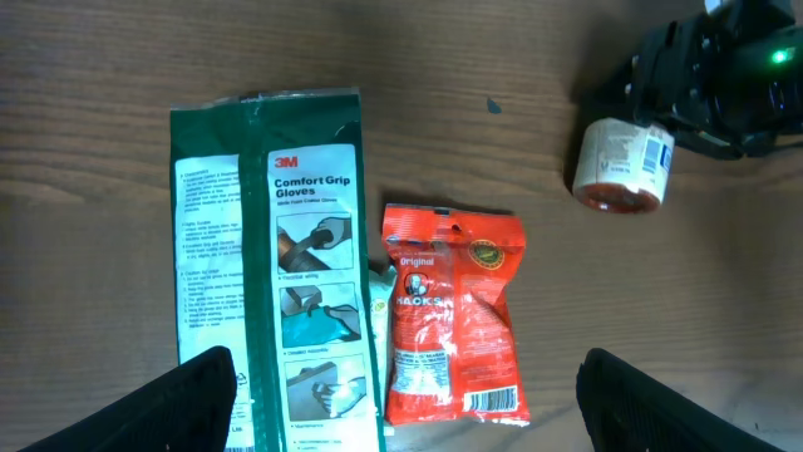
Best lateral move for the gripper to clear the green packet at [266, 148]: right.
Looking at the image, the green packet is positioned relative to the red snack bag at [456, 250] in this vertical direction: up.
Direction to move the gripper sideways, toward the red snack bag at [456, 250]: right.
